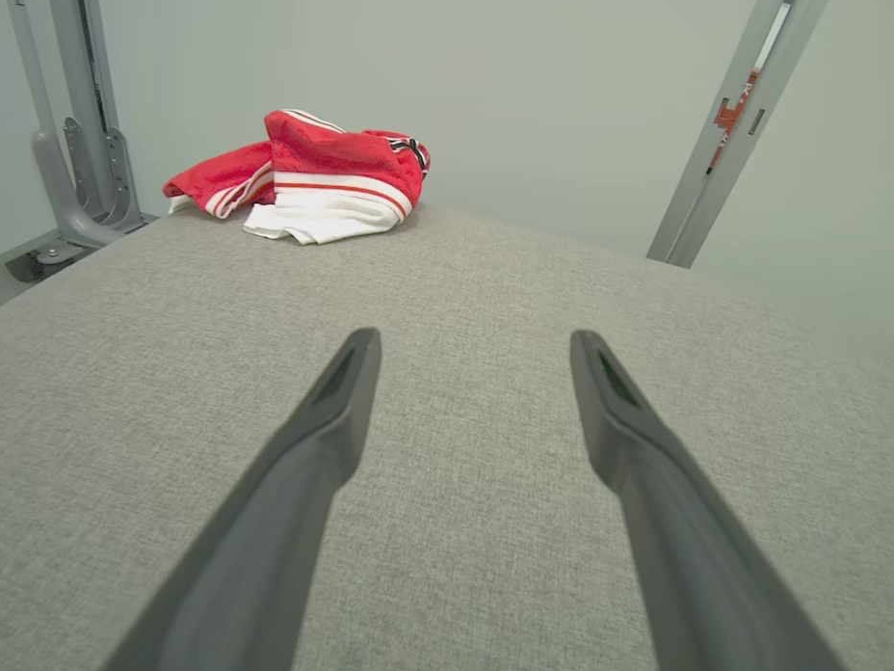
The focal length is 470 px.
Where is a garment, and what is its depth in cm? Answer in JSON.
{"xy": [348, 174], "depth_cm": 39.5}
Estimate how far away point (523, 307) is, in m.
0.334
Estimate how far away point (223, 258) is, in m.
0.332
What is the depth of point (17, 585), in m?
0.159
